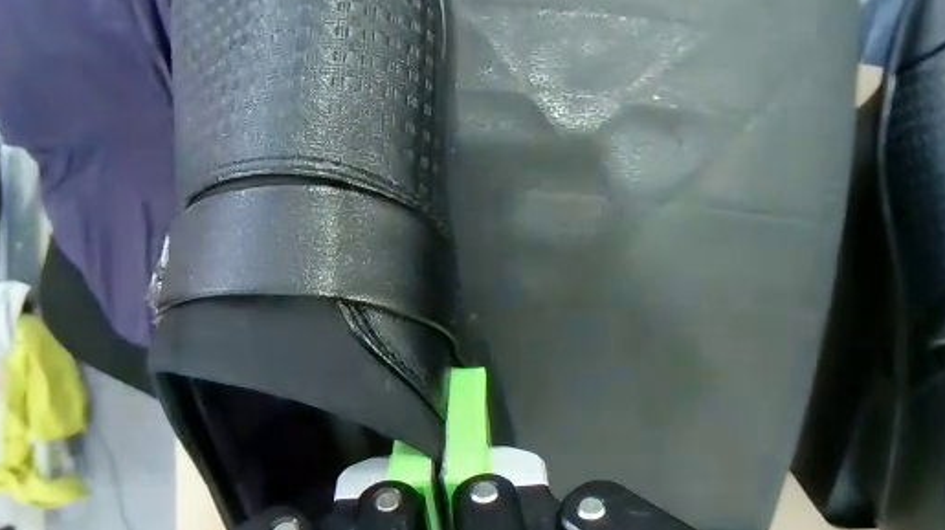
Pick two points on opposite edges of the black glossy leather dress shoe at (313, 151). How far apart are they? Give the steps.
Actual size: about 5.8 cm
Endpoints: (177, 151), (444, 151)
Apparent size = 444 - 177 = 267 px
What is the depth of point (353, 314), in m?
0.115
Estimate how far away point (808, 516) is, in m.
0.290
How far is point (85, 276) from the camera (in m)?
0.840
